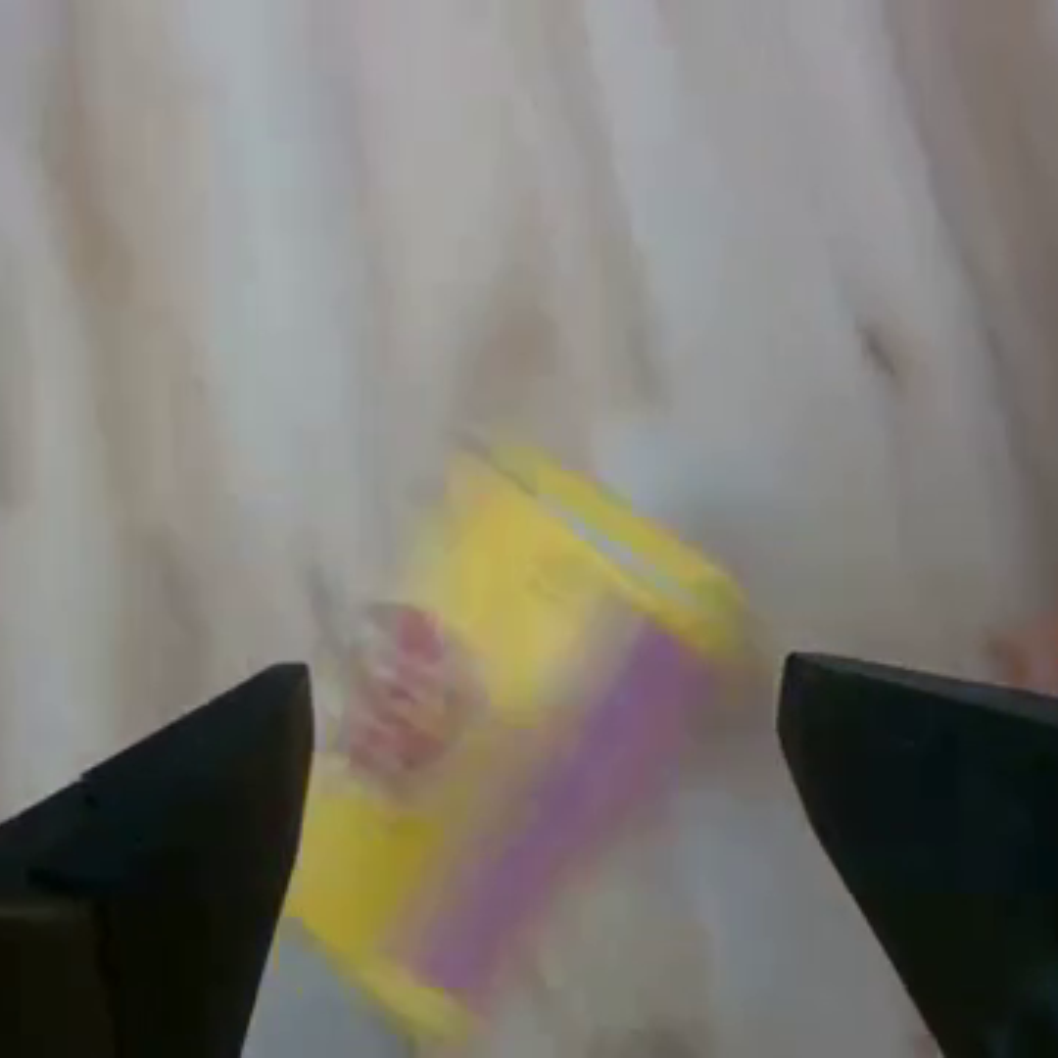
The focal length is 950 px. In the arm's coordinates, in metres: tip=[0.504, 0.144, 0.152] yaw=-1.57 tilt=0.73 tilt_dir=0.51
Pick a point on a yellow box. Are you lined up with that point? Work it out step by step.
Yellow box: at (504, 706)
Where the gripper would land if lowered vertically: (555, 707)
Offset right in the picture: about -0.007 m
Offset up in the picture: about 0.000 m
Picture right, in the arm's axes = (cos(yaw), sin(yaw)) = (cos(-1.57), sin(-1.57)) = (0.001, -1.000)
Picture up, in the arm's axes = (-sin(yaw), cos(yaw)) = (1.000, 0.001)
Move = offset right * picture right + offset up * picture up = -0.007 * (0.001, -1.000) + 0.000 * (1.000, 0.001) = (0.000, 0.007) m
New position = tip + move = (0.504, 0.144) + (0.000, 0.007) = (0.504, 0.151) m
Length of the move = sqrt(0.000^2 + 0.007^2) = 0.007 m
Lined up (within 0.02 m)? 0.007 < 0.02, so yes
